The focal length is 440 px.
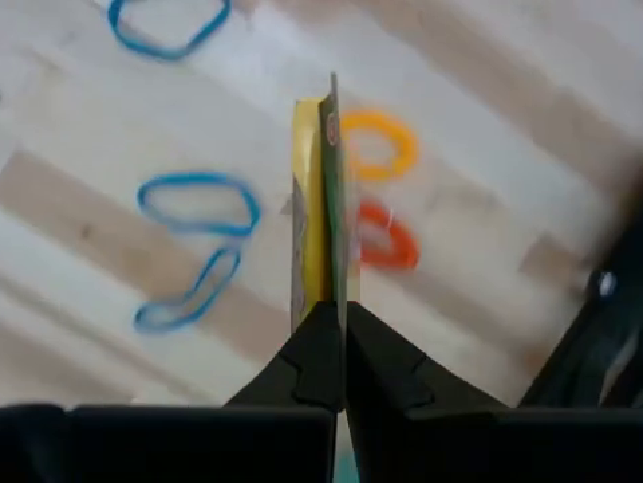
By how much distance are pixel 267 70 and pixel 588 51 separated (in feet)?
0.71

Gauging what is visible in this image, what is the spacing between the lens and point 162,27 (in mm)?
255

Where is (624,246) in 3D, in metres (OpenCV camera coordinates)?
(0.199, 0.003, 0.297)

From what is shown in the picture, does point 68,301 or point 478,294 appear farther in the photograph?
point 478,294

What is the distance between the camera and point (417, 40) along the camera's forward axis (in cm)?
28.1

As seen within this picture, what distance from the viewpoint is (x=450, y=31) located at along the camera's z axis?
28.4 cm

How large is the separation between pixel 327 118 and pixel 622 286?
280 mm

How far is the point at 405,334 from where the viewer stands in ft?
0.98

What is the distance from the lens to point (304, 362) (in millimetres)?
72

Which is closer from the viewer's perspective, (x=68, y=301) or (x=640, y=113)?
(x=68, y=301)

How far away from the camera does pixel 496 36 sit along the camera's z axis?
0.29 meters

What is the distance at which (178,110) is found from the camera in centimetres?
26.1

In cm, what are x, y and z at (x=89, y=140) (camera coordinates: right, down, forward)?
(-14.0, -6.1, 25.3)

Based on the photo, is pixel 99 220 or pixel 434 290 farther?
pixel 434 290

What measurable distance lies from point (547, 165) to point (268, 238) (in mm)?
195

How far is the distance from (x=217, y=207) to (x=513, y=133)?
201mm

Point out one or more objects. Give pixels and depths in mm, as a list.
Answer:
- yellow box (323, 201): 106 mm

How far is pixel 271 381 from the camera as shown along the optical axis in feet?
0.21
